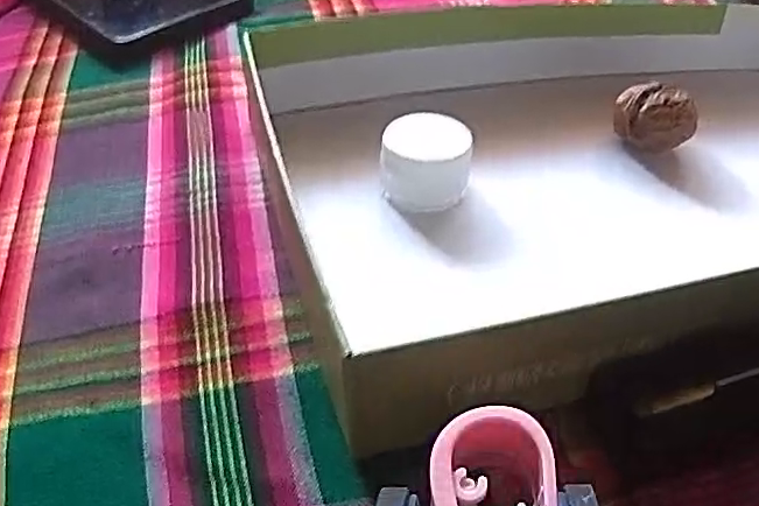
[request] If the walnut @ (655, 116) were pushed toward the left edge of the photo, would it get horizontally farther from the white cap @ (422, 147)?
[reply] no
[request] From the viewpoint of someone standing in front of the camera but facing away from the lens, on which side, left or right, does the walnut sit relative to the white cap @ (422, 147)?
[reply] right
[request] Scanning the photo bottom row first and moving up, which gets encountered earlier, the white cap @ (422, 147) or the pink clip?
[reply] the pink clip
[request] Suppose a depth-based mist overlay is applied to the picture. Which of the pink clip or the white cap @ (422, 147) would be hidden less by the mist?
[reply] the pink clip
